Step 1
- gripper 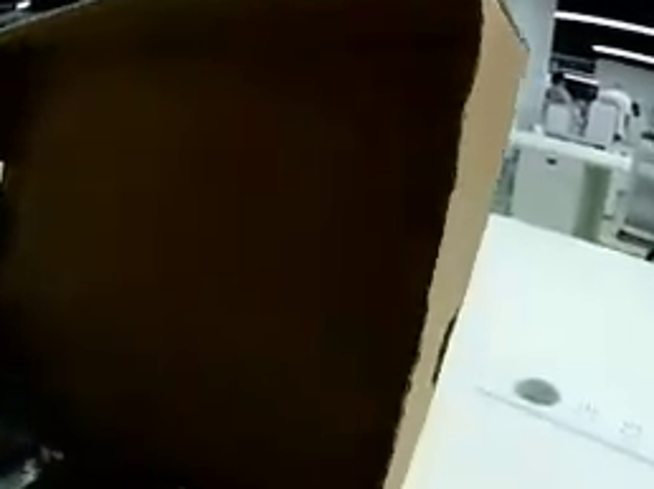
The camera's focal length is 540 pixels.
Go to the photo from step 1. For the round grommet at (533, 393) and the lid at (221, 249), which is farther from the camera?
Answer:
The round grommet
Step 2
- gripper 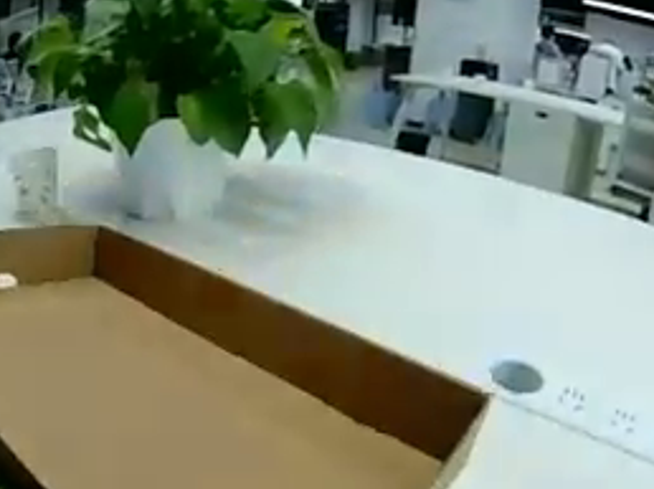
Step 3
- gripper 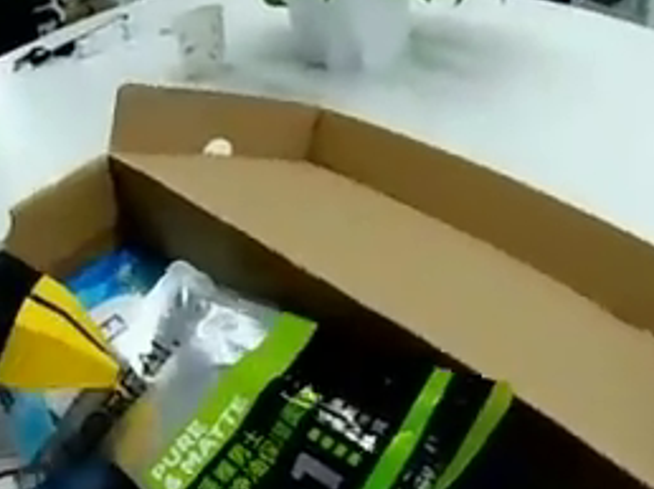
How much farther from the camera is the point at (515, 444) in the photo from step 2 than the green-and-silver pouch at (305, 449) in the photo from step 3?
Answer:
17.0 centimetres
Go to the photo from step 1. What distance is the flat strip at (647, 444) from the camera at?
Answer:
34.0 centimetres
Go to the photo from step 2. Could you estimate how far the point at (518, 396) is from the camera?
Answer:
35.1 centimetres
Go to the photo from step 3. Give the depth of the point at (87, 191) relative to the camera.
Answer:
26.5 centimetres
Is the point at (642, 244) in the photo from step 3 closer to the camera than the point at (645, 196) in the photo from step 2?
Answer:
Yes
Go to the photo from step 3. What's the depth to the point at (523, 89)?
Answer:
51.7 centimetres
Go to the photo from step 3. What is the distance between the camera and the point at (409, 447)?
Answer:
12.2 centimetres
